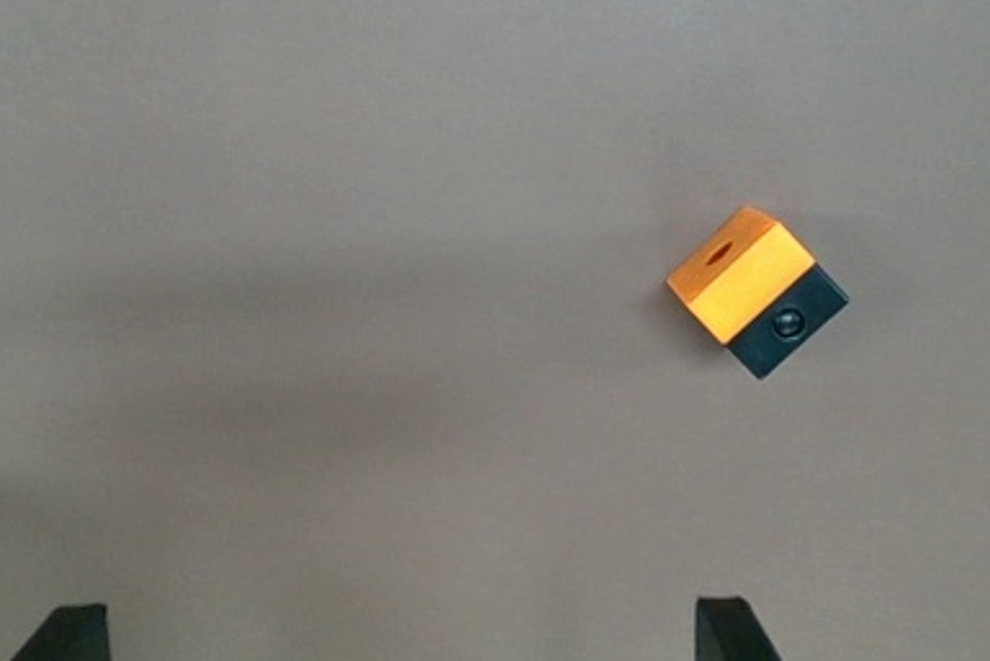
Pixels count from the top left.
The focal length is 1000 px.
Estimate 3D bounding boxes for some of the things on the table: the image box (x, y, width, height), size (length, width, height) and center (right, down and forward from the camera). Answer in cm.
1. orange and black block: [666, 208, 180, 170], [7.3, 7.2, 7.5], [15.5, -2.9, 61.6] cm

